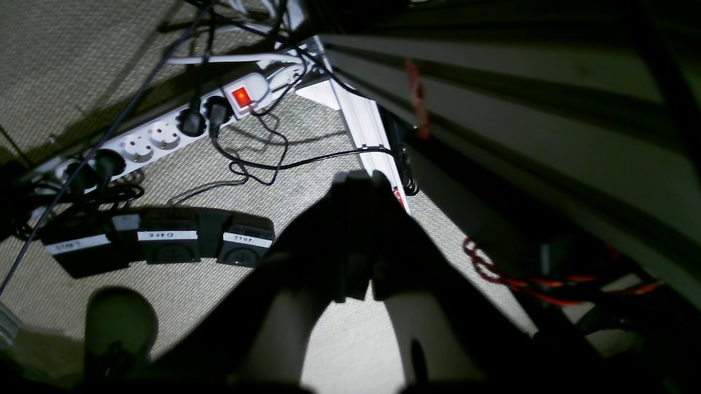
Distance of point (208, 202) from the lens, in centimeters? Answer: That's 63.2 cm.
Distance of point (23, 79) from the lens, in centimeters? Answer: That's 47.4 cm.
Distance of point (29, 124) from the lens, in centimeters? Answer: That's 50.5 cm.
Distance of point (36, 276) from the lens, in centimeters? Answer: That's 59.6 cm.
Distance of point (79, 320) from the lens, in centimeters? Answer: That's 67.4 cm.
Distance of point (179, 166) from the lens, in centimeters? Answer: That's 58.0 cm.
